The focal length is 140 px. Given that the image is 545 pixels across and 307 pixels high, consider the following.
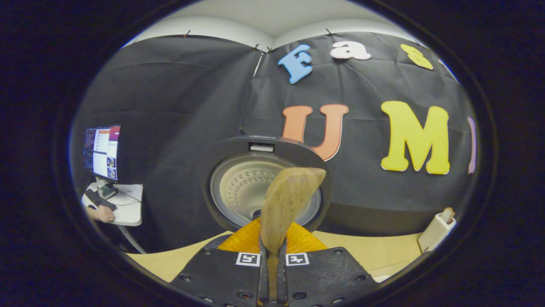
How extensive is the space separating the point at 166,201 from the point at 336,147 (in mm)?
1129

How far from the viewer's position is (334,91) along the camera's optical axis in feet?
1.673

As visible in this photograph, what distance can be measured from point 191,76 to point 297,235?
4.175ft

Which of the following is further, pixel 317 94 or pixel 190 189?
pixel 190 189

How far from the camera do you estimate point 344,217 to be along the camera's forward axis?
1.643ft

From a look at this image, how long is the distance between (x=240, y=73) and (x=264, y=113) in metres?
0.478

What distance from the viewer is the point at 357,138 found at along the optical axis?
0.459 m

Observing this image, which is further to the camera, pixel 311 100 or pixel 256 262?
pixel 311 100

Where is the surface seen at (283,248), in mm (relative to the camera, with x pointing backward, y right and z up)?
(-80, 10, -64)

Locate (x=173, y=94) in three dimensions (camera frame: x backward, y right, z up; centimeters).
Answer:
(-76.0, -75.4, 63.8)

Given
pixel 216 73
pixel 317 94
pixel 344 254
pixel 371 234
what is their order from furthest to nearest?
pixel 216 73
pixel 317 94
pixel 371 234
pixel 344 254

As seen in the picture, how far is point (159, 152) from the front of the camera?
30.36 inches

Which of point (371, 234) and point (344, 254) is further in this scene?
point (371, 234)

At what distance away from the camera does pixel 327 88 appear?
53.1 centimetres

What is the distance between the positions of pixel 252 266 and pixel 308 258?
0.107 ft

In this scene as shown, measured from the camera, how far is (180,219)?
2.654 feet

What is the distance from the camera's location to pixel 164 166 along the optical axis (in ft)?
2.564

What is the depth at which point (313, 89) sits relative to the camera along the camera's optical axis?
574 millimetres

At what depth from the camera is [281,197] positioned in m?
0.081

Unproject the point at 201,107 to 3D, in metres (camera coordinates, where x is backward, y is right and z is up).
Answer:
(-0.773, -0.451, 0.444)

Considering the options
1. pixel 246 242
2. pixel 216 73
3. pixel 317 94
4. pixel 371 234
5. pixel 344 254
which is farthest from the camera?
pixel 216 73

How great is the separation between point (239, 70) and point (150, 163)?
39.53 inches

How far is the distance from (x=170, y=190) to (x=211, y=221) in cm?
39.2
